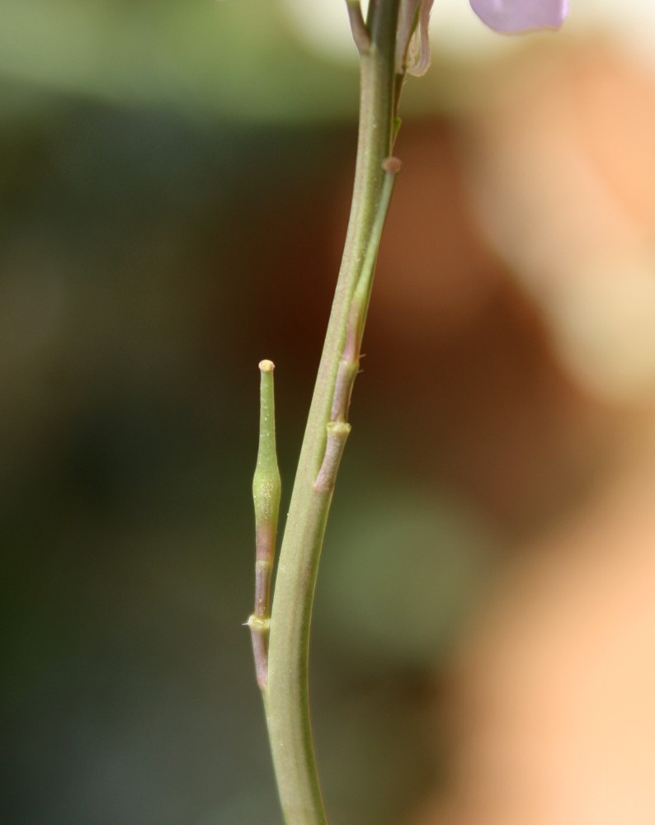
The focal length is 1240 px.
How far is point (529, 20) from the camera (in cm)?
6.9
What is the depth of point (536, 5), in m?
0.068
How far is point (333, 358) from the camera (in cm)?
6.3
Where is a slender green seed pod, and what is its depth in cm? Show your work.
Pixel: (265, 521)
Endpoints: (262, 690), (267, 360)
Span in pixels = sqrt((267 - 262)^2 + (690 - 360)^2) = 330 px
True span ≈ 1.8 cm
Depth = focal length * true span / span in pixels = 1240 * 1.8 / 330 = 6.8 cm
